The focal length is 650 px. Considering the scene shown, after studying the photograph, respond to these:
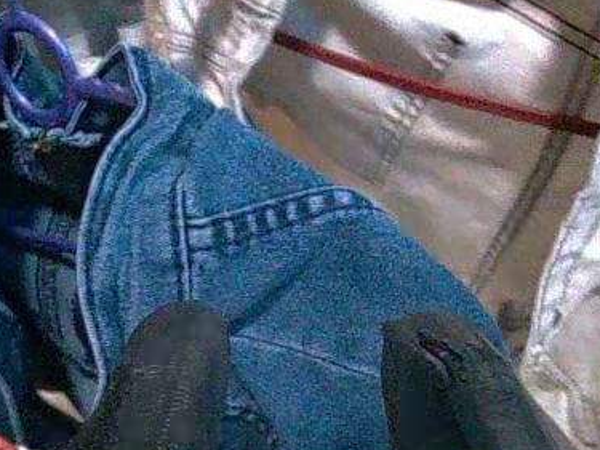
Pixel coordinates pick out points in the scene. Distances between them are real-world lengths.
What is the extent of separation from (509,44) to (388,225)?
6.02 inches

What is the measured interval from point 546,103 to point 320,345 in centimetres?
17.9

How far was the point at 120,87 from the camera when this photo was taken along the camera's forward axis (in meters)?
0.255

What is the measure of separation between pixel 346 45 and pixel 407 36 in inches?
1.50

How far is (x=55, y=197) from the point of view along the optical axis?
297mm

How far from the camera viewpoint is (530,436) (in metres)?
0.066

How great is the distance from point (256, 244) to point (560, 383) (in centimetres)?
21.1

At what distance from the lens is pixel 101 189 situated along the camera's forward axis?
0.776 feet

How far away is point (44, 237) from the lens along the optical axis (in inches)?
11.69

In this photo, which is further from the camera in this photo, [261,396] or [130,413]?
[261,396]

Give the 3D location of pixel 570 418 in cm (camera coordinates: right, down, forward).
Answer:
(14.6, 10.5, 35.4)

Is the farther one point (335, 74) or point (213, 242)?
point (335, 74)

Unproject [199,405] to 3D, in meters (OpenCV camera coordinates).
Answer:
(-0.011, 0.021, 0.072)

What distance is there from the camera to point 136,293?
23.9 centimetres

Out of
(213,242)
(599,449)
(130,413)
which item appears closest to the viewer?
(130,413)

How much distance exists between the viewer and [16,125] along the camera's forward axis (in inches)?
10.79

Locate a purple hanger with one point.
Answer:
(31,55)

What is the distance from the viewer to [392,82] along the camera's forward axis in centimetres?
37.2
